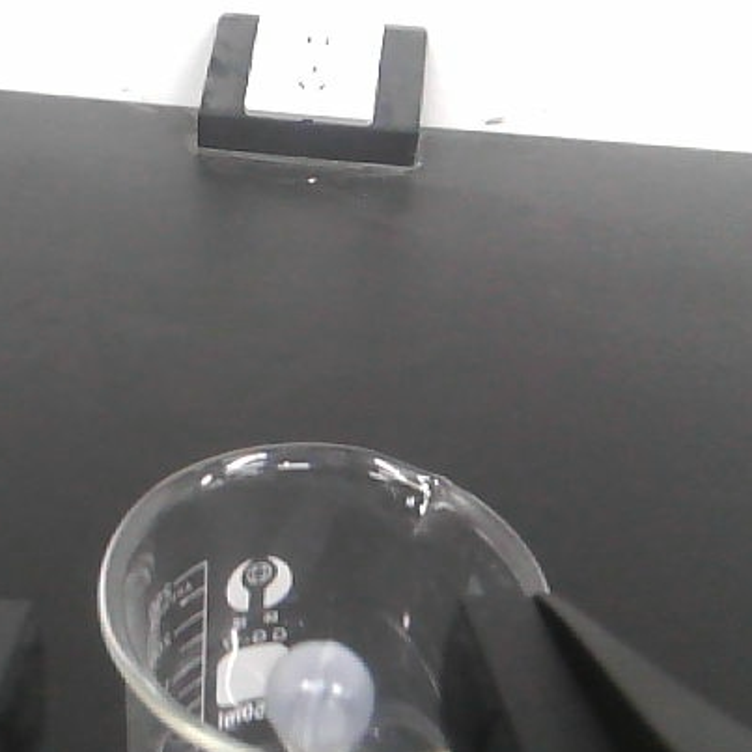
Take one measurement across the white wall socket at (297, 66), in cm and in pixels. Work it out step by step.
True size ≈ 8.5 cm
Endpoints: (252, 62), (377, 75)
Size in pixels = √((377 − 252)² + (75 − 62)²) = 126 px
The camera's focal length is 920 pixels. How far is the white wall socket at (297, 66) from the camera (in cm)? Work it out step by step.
Depth = focal length × true size ÷ size in pixels = 920 × 8.5 ÷ 126 = 62.1 cm
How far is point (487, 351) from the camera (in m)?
0.420
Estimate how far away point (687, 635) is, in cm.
27.9
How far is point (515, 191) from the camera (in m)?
0.588
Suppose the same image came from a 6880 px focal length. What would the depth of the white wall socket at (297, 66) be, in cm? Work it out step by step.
Depth = focal length × true size ÷ size in pixels = 6880 × 8.5 ÷ 126 = 464.1 cm
